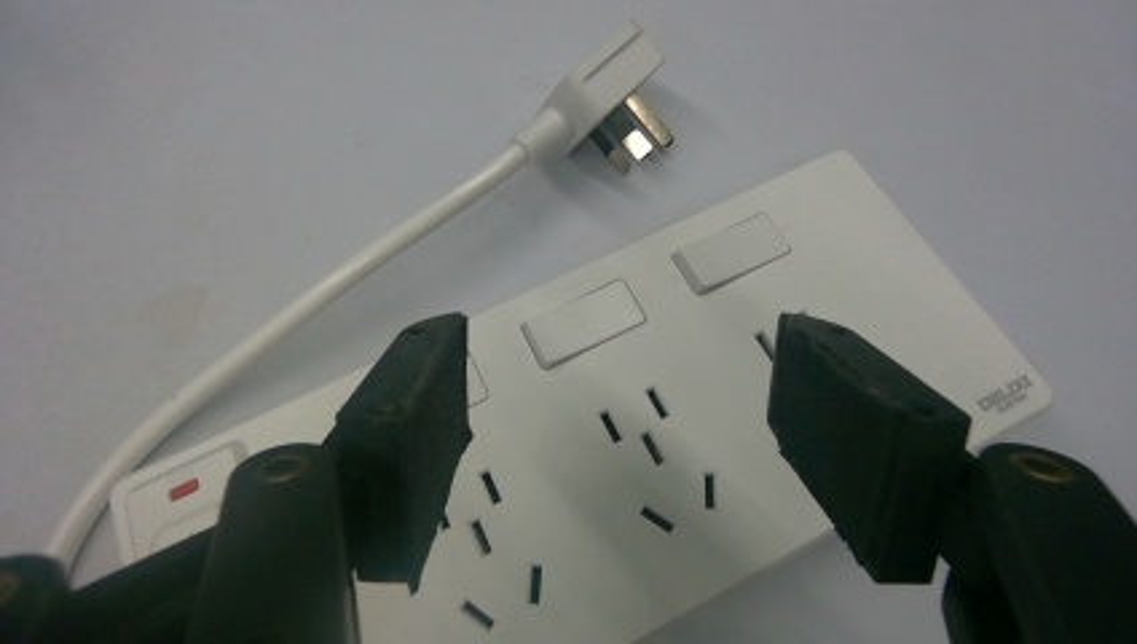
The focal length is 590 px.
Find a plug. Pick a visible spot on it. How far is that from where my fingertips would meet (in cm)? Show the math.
Where the fingertips would meet: pixel (613, 355), depth ≈ 11.2 cm
Plug: pixel (593, 108), depth ≈ 16.9 cm
Forward = object depth - fingertip depth = 16.9 - 11.2 = 5.7 cm
Right of the fingertips ≈ -0.1 cm
Down from the fingertips ≈ -6.8 cm
Total distance = √(forward² + right² + down²) = √(5.7² + (-0.1)² + (-6.8)²) = 8.9 cm
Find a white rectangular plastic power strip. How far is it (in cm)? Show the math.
Location: (628, 500)
Edges: (571, 272), (743, 579)
Size in pixels = √((743 - 571)² + (579 - 272)²) = 352 px
Actual size ≈ 8.3 cm
Distance = focal length · actual size / size in pixels = 590 · 8.3 / 352 = 13.9 cm
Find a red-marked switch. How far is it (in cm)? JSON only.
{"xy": [191, 487], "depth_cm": 13.6}
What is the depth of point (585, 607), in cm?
12.4
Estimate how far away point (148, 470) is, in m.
0.138
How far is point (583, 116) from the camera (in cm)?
17.2
